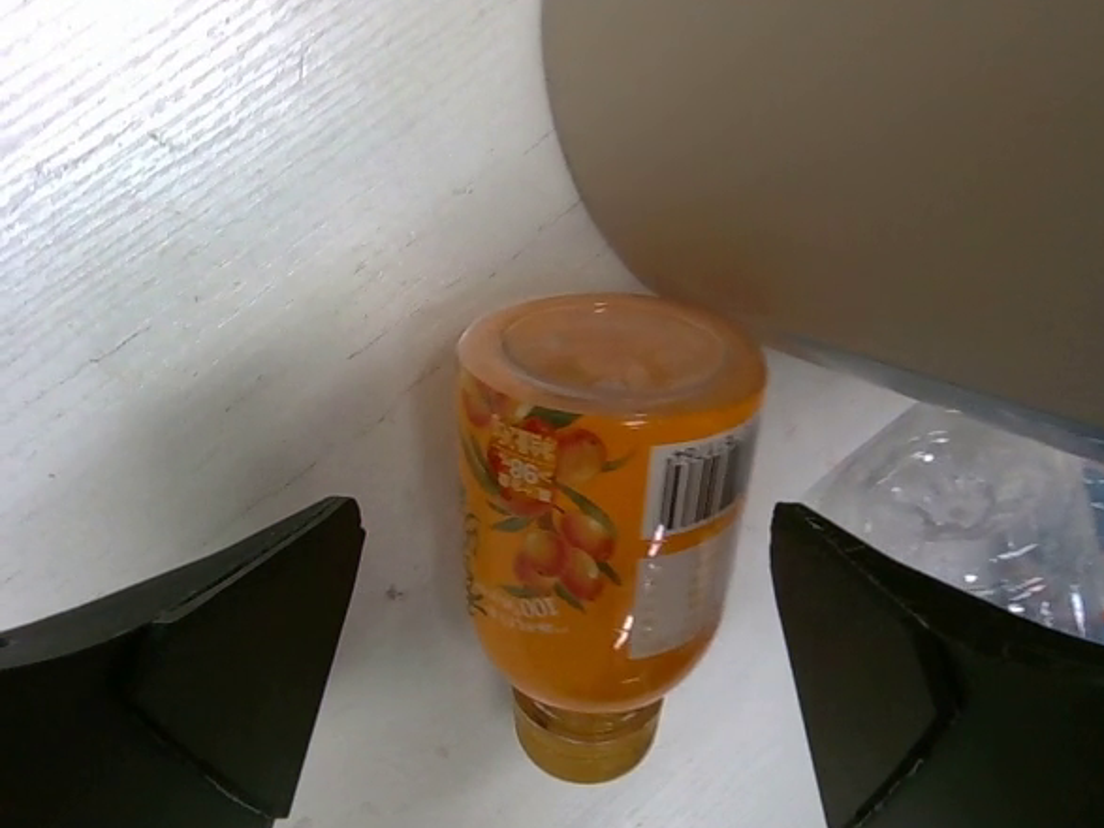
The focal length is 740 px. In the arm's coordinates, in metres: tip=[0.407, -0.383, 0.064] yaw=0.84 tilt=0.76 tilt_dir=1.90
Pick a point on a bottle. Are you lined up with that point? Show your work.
Bottle: at (608, 407)
Going straight down, the gripper lands at: (561, 517)
Gap right in the picture ≈ 0.000 m
Gap up in the picture ≈ 0.027 m
Picture right, in the arm's axes = (cos(yaw), sin(yaw)) = (cos(0.84), sin(0.84)) = (0.667, 0.745)
Picture up, in the arm's axes = (-sin(yaw), cos(yaw)) = (-0.745, 0.667)
Move = gap right × picture right + gap up × picture up = 0.000 × (0.667, 0.745) + 0.027 × (-0.745, 0.667) = (-0.020, 0.018) m
Target = tip + move = (0.407, -0.383) + (-0.020, 0.018) = (0.387, -0.365) m
Length of the move = √((-0.020)² + 0.018²) = 0.027 m
Lined up (within 0.02 m)? 0.027 ≥ 0.02, so no
